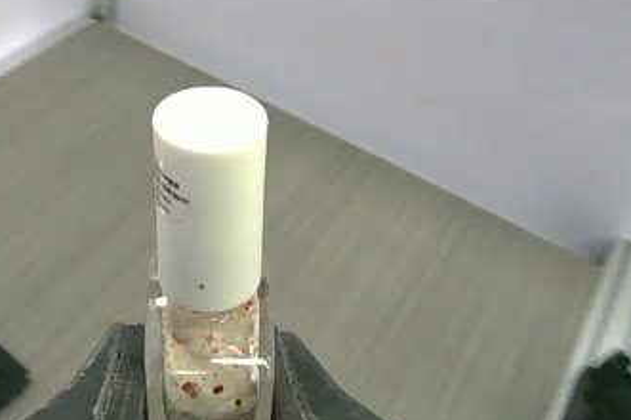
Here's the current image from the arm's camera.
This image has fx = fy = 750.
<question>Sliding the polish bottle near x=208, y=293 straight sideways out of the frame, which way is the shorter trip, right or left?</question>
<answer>left</answer>
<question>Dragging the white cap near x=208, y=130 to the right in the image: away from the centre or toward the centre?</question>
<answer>toward the centre</answer>
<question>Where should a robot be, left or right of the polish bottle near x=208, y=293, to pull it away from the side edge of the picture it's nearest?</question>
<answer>right</answer>
